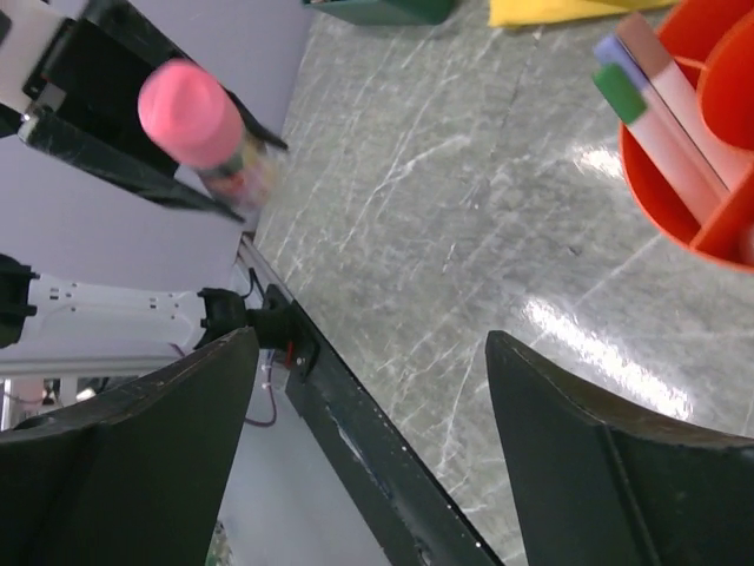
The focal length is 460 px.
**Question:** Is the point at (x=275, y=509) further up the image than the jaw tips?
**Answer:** No

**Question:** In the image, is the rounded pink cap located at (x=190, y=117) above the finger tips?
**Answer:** Yes

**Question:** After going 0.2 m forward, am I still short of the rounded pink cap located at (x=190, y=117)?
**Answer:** No

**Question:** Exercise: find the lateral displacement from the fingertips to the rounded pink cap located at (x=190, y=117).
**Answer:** Left: 0.089 m

